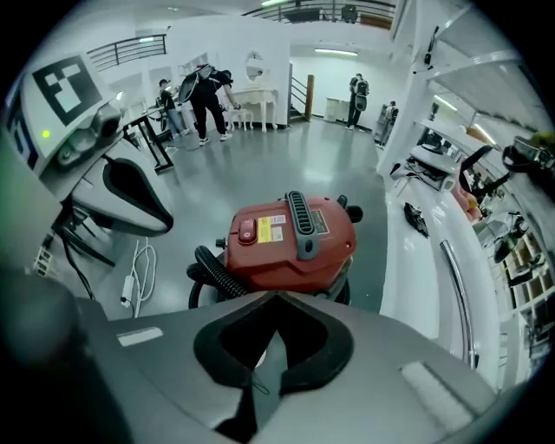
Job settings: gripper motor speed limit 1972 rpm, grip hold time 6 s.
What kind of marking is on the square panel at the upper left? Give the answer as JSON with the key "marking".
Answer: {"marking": "black and white blocky square pattern, like a fiducial marker"}
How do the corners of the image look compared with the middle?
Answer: Dark, almost black
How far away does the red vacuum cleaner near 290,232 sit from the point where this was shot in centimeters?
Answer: Close to 24 cm.
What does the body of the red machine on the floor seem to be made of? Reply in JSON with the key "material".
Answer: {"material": "plastic"}
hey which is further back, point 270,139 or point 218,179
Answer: It would be point 270,139.
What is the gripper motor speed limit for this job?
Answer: 1972 rpm
